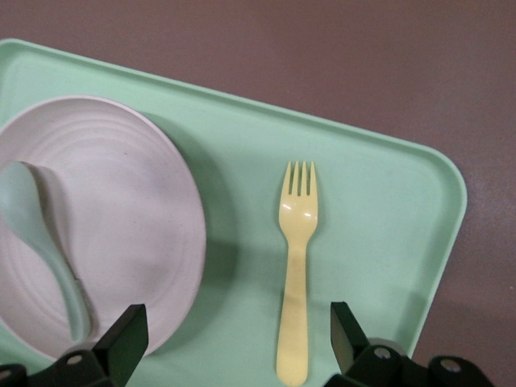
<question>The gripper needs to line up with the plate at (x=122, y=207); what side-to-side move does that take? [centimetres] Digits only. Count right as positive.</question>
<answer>-9.4</answer>
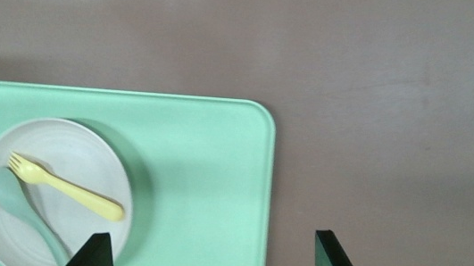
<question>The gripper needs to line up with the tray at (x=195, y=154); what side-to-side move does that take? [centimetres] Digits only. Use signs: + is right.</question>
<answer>-3.4</answer>
